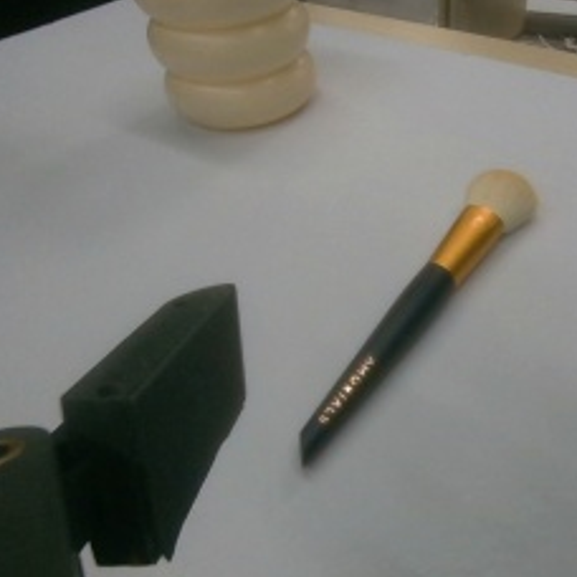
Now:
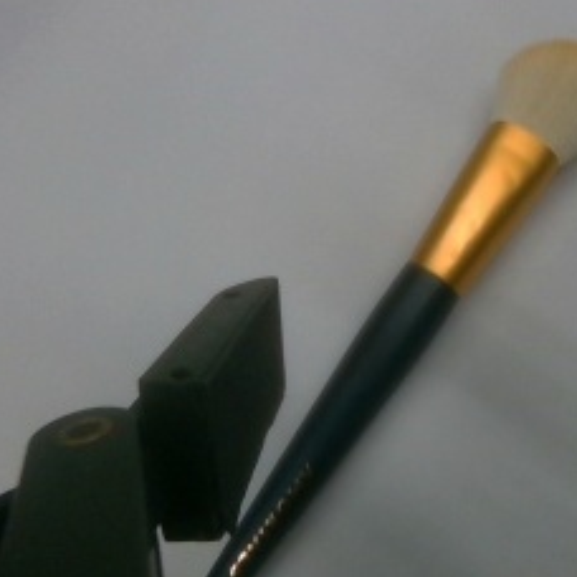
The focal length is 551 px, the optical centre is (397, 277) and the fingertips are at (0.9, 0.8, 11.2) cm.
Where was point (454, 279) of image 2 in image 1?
[454, 274]
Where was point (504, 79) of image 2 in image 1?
[471, 186]
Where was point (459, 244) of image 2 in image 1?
[455, 256]
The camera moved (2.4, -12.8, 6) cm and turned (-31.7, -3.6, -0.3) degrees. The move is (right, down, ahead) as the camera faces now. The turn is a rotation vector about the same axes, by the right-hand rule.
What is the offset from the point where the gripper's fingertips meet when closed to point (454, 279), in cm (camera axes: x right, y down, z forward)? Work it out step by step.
Match in image 1: (454, 274)
Lens distortion: small
Without the rotation = (454, 274) rotated by (31.7, 3.6, 0.3) degrees = (505, -69)
Shift in y = -69 − 279 = -348 px
Pixels from centre = -69 − 277 = -346 px
Depth = (focal length × move down − pixels from centre × move ahead) ÷ shift = (551 × (-12.8) − (-346) × 6) ÷ (-348) = (-7052.8 − (-2076)) ÷ (-348) = -4976.8 ÷ (-348) = 14.3 cm
Right of the camera = (x − centre x) × depth ÷ focal length = (454 − 397) × 14.3 ÷ 551 = 1.5 cm
Down from the camera = (y − centre y) × depth ÷ focal length = (279 − 277) × 14.3 ÷ 551 = 0.1 cm
From the fingertips = (right, down, depth) − fingertips = (1.5, 0.1, 14.3) − (0.9, 0.8, 11.2) = (0.6, -0.7, 3.1) cm
Is that point where the fingertips would close? no
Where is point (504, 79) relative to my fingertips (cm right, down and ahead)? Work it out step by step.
Match in image 1: (471, 186)
Lens distortion: small
Without the rotation = (471, 186) rotated by (31.7, 3.6, 0.3) degrees = (538, -207)
Shift in y = -207 − 79 = -286 px
Pixels from centre = -207 − 277 = -484 px
Depth = (focal length × move down − pixels from centre × move ahead) ÷ shift = (551 × (-12.8) − (-484) × 6) ÷ (-286) = (-7052.8 − (-2904)) ÷ (-286) = -4148.8 ÷ (-286) = 14.5 cm
Right of the camera = (x − centre x) × depth ÷ focal length = (504 − 397) × 14.5 ÷ 551 = 2.8 cm
Down from the camera = (y − centre y) × depth ÷ focal length = (79 − 277) × 14.5 ÷ 551 = -5.2 cm
From the fingertips = (right, down, depth) − fingertips = (2.8, -5.2, 14.5) − (0.9, 0.8, 11.2) = (1.9, -6.0, 3.3) cm
Is that point where the fingertips would close? no
